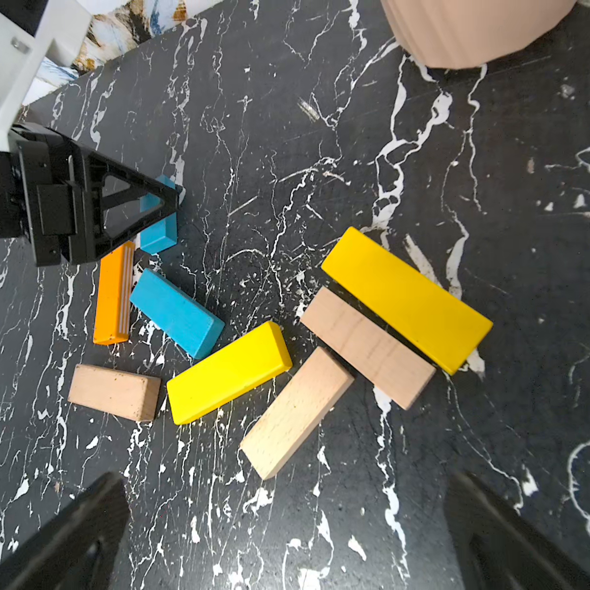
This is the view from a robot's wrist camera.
fingertips to the orange block located at column 114, row 294 ... 0.251 metres.
TCP lateral offset to the longer teal block located at column 176, row 312 ... 0.086 metres left.
